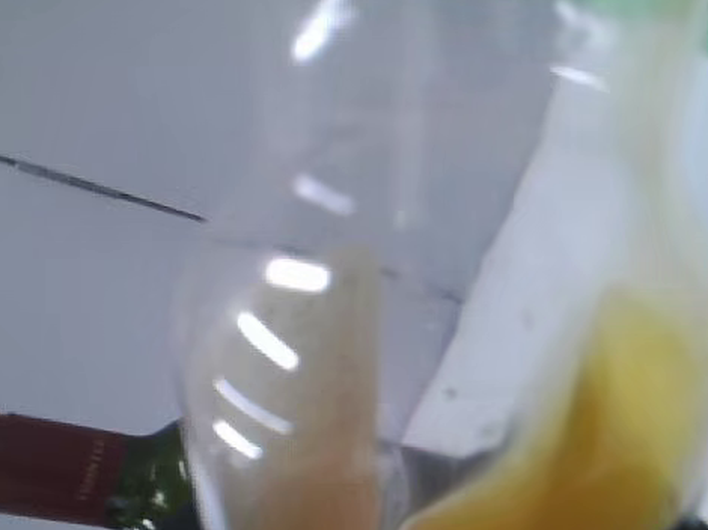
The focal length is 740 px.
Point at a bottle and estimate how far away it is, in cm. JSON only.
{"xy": [0, 462], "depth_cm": 21.0}
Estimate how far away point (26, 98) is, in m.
0.33
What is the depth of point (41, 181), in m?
0.33
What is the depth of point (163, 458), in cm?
23.2
